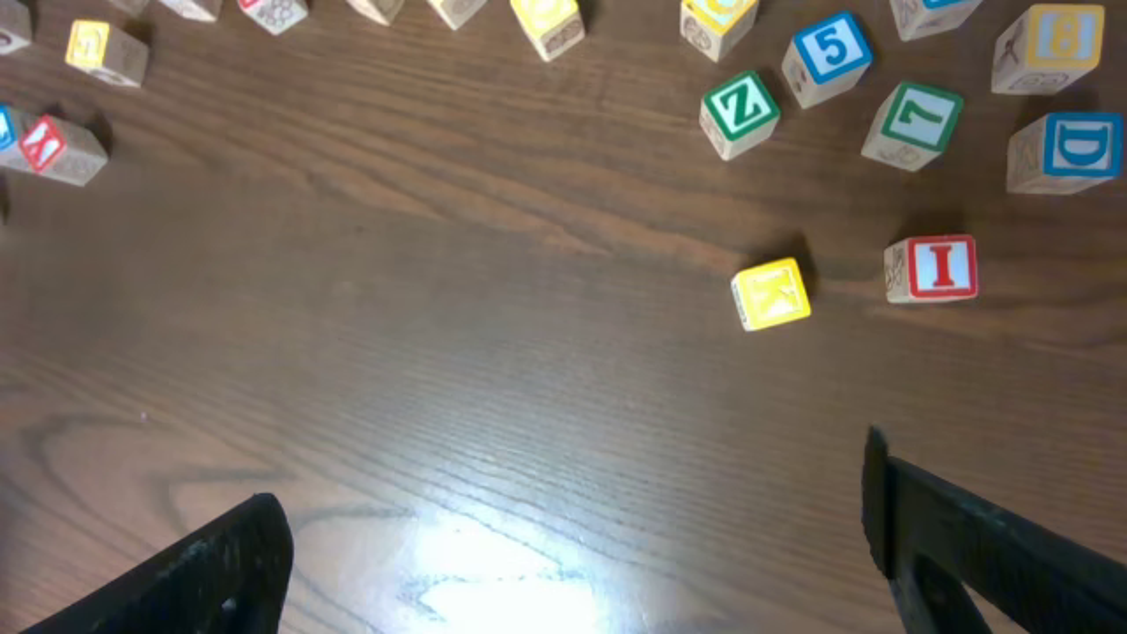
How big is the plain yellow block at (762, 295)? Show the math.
Real size ~ 3.5 cm
Edges: (734, 304), (804, 284)
Size in the image = sqrt((804 - 734)**2 + (304 - 284)**2) = 73 px
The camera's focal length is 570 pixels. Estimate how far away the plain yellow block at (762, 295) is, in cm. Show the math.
Depth = focal length * real size / size in the image = 570 * 3.5 / 73 = 27.3 cm
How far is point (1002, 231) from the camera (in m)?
0.29
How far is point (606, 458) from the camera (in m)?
0.33
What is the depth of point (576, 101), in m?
0.34
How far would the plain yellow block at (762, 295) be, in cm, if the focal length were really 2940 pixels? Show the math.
Depth = focal length * real size / size in the image = 2940 * 3.5 / 73 = 141.0 cm
